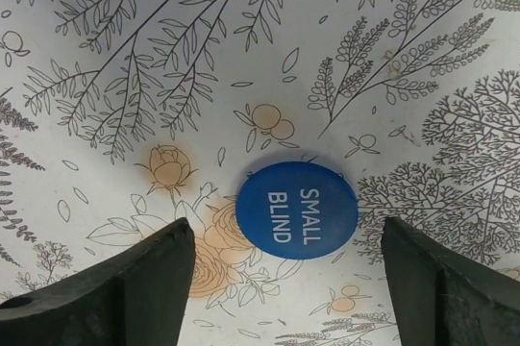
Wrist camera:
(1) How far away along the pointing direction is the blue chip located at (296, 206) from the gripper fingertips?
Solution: 1.3 cm.
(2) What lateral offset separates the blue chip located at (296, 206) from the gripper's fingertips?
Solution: Right by 0.3 cm.
